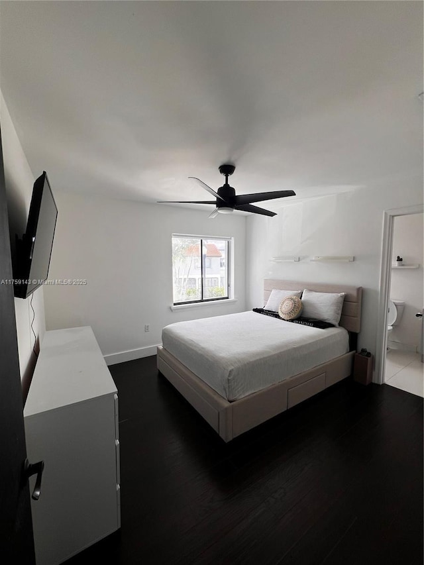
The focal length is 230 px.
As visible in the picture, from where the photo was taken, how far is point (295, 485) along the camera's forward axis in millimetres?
1611

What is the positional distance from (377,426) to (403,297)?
9.03 feet

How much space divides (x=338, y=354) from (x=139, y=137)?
3131 mm

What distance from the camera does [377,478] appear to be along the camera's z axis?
5.45 feet

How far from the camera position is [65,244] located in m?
3.08

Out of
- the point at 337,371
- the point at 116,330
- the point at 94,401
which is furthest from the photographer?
the point at 116,330

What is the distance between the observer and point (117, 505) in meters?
1.33

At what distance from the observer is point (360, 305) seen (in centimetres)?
304

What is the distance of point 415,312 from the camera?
3.86m

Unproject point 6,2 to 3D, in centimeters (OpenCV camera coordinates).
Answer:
(-74, -101, 84)

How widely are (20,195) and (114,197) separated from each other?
5.57 feet

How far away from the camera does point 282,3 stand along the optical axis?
854mm

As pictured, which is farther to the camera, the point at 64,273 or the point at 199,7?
the point at 64,273

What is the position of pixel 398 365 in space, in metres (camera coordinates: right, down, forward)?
(2.76, 1.23, 3.42)

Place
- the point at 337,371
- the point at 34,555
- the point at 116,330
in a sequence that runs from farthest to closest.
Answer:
the point at 116,330 > the point at 337,371 > the point at 34,555

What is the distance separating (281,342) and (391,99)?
2057 millimetres

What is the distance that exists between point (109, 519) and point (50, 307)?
2538 millimetres

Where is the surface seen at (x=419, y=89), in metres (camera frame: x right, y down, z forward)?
(1.15, -1.07, 1.28)

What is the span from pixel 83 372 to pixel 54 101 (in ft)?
5.51

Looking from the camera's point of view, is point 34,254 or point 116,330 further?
point 116,330

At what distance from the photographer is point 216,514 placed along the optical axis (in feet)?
4.69

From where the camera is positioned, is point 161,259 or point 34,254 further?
point 161,259

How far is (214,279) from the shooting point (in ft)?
15.5
